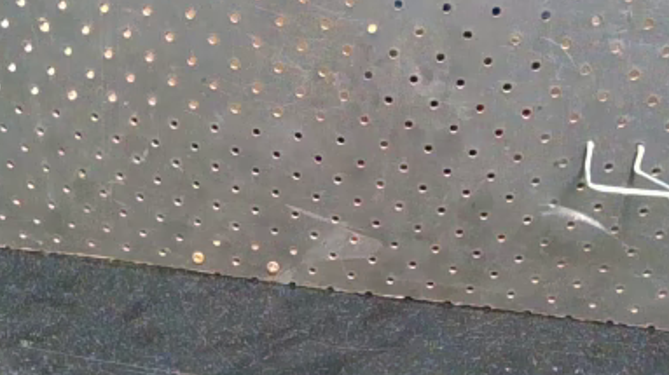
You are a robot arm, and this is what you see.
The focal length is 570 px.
Checking the surface at x=257, y=274 against the surface at x=586, y=170, the farther from the camera turns out to be the surface at x=257, y=274.
The surface at x=586, y=170 and the surface at x=545, y=194 are 1 inch apart.
The camera is separated from the surface at x=612, y=300 by 14 inches.
The surface at x=545, y=194 is at a depth of 13 inches.
